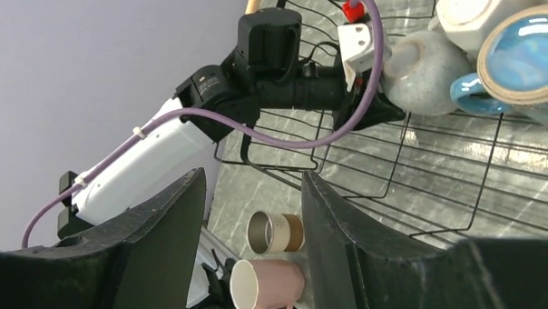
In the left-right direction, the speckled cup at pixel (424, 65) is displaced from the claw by 18.1 centimetres to the right.
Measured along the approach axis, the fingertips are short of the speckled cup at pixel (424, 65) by 23.0 centimetres.
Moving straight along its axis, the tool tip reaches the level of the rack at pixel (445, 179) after 16.8 centimetres.
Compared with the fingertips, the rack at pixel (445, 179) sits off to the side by 23.9 centimetres to the right.
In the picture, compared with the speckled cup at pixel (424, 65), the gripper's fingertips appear lower.
